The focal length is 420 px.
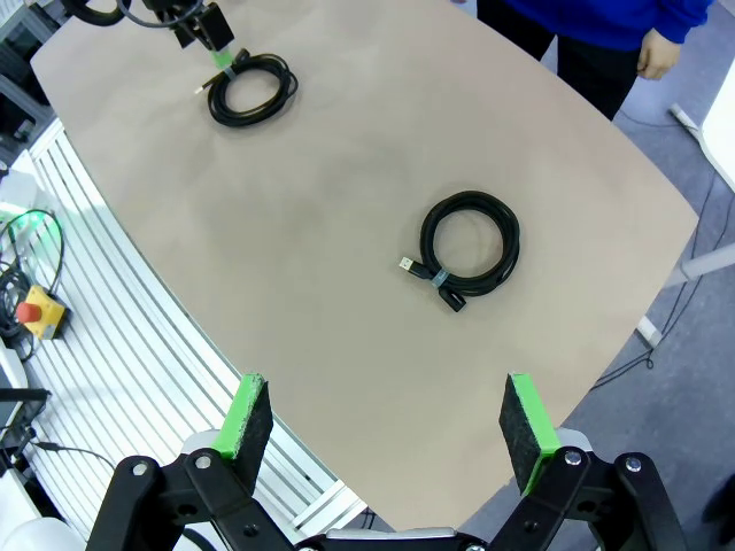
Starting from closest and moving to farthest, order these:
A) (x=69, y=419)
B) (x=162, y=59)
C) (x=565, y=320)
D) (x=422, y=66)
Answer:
(x=565, y=320) → (x=422, y=66) → (x=162, y=59) → (x=69, y=419)

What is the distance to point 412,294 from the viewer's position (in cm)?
47.5

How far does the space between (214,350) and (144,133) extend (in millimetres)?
358

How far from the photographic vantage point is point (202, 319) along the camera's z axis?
483mm

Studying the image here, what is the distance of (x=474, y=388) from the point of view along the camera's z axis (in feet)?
1.48

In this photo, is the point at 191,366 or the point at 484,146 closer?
the point at 484,146

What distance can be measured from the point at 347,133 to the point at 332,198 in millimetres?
93

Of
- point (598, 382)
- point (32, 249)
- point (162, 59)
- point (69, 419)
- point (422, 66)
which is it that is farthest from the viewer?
point (598, 382)

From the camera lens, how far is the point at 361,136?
0.51 meters

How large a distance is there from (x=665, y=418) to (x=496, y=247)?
1404 mm

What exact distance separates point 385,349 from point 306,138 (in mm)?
288

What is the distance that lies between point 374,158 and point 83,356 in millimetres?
623

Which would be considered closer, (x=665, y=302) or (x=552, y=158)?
(x=552, y=158)

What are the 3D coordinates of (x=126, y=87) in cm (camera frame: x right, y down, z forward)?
(-40.3, -33.3, 56.0)

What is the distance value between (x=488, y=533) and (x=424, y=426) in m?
1.15

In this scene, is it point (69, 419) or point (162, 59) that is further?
point (69, 419)

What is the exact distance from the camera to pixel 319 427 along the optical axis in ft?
1.49

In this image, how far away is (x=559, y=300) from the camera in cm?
46.4

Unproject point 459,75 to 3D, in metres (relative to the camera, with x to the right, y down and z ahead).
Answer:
(0.131, -0.297, 0.524)

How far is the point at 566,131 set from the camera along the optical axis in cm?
50.2

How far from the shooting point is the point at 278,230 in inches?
19.57

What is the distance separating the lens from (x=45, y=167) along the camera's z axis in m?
0.72

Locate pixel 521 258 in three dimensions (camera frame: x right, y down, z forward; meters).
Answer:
(0.186, -0.032, 0.475)
